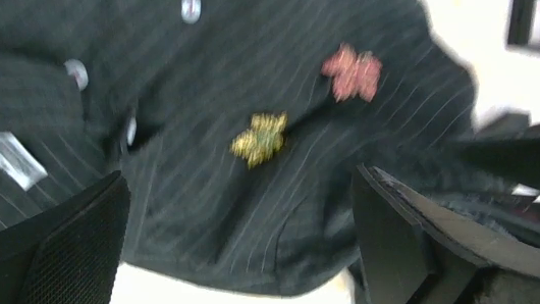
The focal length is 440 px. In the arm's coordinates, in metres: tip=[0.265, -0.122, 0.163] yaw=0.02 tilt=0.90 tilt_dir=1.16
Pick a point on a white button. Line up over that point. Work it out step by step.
White button: at (192, 3)
Going straight down, the gripper lands at: (149, 139)
Offset right in the image ≈ 0.028 m
Offset up in the image ≈ 0.079 m
Image right, in the arm's axes = (cos(yaw), sin(yaw)) = (cos(0.02), sin(0.02)) = (1.000, 0.020)
Image up, in the arm's axes = (-sin(yaw), cos(yaw)) = (-0.020, 1.000)
Move = offset right × image right + offset up × image up = 0.028 × (1.000, 0.020) + 0.079 × (-0.020, 1.000) = (0.026, 0.080) m
Goal = tip + move = (0.265, -0.122) + (0.026, 0.080) = (0.291, -0.042) m
Length of the move = √(0.026² + 0.080²) = 0.084 m
Already lined up (within 0.02 m)? 0.084 ≥ 0.02, so no
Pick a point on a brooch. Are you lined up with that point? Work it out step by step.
Brooch: at (261, 141)
Going straight down, the gripper lands at: (149, 139)
Offset right in the image ≈ 0.082 m
Offset up in the image ≈ -0.007 m
Image right, in the arm's axes = (cos(yaw), sin(yaw)) = (cos(0.02), sin(0.02)) = (1.000, 0.020)
Image up, in the arm's axes = (-sin(yaw), cos(yaw)) = (-0.020, 1.000)
Move = offset right × image right + offset up × image up = 0.082 × (1.000, 0.020) + (-0.007) × (-0.020, 1.000) = (0.082, -0.005) m
Goal = tip + move = (0.265, -0.122) + (0.082, -0.005) = (0.347, -0.127) m
Length of the move = √(0.082² + (-0.005)²) = 0.082 m
Lined up (within 0.02 m)? 0.082 ≥ 0.02, so no
